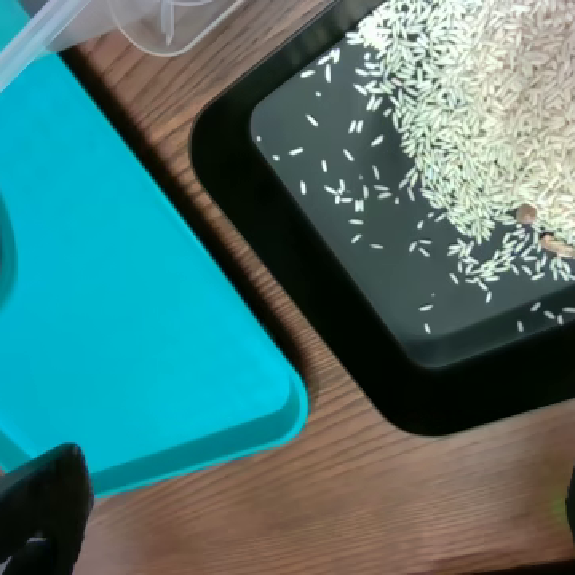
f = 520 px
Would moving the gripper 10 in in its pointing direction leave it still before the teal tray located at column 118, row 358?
no
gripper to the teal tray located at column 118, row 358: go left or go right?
In the photo, the teal tray located at column 118, row 358 is found to the left of the gripper.
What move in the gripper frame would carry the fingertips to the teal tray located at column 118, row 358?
In the end effector's own frame, reaching the teal tray located at column 118, row 358 takes a move of 5.4 in to the left, 4.5 in down and 8.5 in forward.
